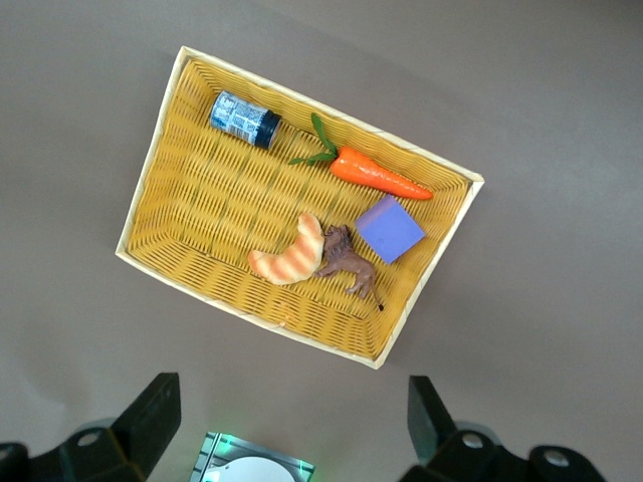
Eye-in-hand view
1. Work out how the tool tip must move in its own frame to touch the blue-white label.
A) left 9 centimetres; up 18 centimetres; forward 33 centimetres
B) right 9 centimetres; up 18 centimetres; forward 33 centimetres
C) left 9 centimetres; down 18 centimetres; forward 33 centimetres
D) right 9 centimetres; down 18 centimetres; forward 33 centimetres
A) left 9 centimetres; up 18 centimetres; forward 33 centimetres
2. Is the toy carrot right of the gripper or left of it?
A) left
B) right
B) right
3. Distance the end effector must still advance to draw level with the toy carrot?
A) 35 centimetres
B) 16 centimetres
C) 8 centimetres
A) 35 centimetres
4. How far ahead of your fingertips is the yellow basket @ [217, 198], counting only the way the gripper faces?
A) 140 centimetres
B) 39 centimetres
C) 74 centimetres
B) 39 centimetres
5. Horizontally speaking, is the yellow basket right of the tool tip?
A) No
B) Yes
A) No
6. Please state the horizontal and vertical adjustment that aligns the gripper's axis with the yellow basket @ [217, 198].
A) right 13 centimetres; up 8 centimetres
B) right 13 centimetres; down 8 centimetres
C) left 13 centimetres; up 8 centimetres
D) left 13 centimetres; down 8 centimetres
C) left 13 centimetres; up 8 centimetres
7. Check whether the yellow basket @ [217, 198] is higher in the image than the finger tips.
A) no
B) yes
B) yes
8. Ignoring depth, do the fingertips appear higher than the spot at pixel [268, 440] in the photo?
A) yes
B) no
A) yes
